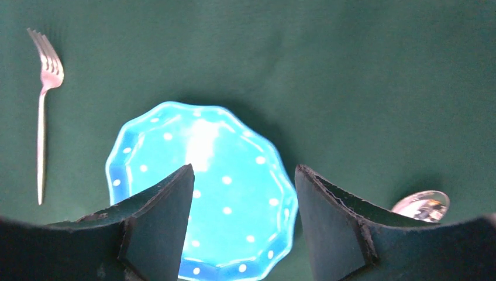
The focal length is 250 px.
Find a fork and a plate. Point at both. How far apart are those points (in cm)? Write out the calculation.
Fork: at (52, 70), depth ≈ 26.2 cm
Plate: at (238, 241), depth ≈ 26.2 cm
Offset in the image plane ≈ 26.4 cm
Depth offset = 26.2 - 26.2 = 0.0 cm
Distance = √(offset in the image plane² + depth offset²) = √(26.4² + 0.0²) = 26.4 cm
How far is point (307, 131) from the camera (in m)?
0.217
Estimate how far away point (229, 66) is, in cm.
21.7
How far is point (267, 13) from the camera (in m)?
0.197
